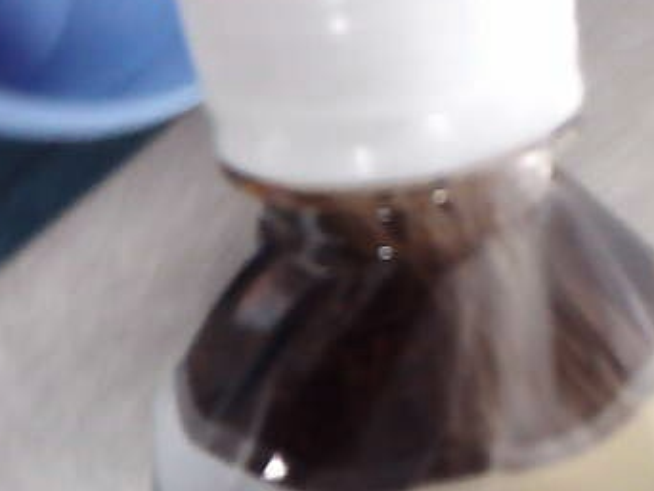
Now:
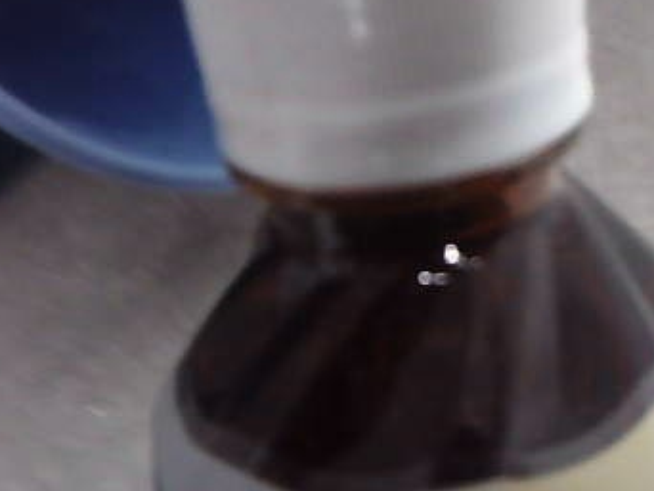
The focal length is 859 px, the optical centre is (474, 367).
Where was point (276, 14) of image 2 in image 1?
moved
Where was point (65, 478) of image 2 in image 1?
[138, 488]
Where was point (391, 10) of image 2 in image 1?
moved
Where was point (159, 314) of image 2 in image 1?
hidden
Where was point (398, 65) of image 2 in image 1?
moved
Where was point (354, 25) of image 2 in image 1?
moved
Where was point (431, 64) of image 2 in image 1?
moved
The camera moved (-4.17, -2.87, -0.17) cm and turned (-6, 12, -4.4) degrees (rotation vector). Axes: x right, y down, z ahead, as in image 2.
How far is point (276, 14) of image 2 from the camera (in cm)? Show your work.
In image 1: it moved, so can't triangulate
Depth by eye ~ 6.4 cm
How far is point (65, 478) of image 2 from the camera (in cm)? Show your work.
In image 1: (138, 488)
Lens distortion: small
Corrected for the turn = (138, 488) rotated by (6, -12, 4.4) degrees = (-94, 369)
Parallax in x = -94 - 65 = -159 px
Pixels from centre = -94 - 474 = -568 px
Depth = (focal length * move right - pixels from centre * move ahead) / parallax = (859 * (-4.17) - (-568) * (-0.17)) / (-159) = (-3582.03 - 96.56) / (-159) = -3678.59 / (-159) = 23.1 cm
